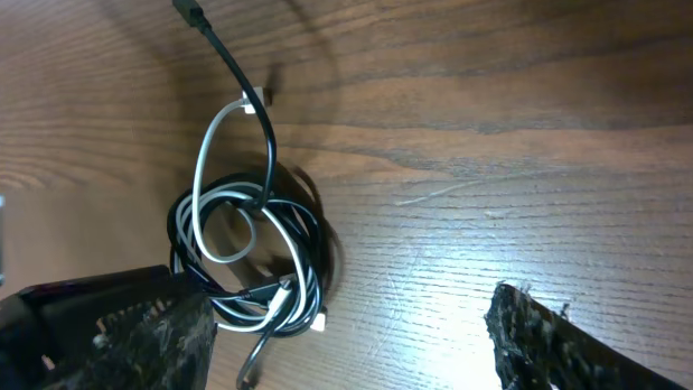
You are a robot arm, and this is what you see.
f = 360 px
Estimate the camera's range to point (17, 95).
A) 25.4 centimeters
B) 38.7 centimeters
B
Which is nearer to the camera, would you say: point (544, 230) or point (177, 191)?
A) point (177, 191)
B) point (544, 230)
B
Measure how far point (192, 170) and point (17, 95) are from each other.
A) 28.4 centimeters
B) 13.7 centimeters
A
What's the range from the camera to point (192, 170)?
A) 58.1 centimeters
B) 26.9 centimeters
B
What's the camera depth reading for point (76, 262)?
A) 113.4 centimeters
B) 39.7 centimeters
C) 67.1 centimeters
B
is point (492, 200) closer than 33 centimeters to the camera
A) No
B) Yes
B
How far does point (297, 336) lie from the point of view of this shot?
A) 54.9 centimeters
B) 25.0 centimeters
B
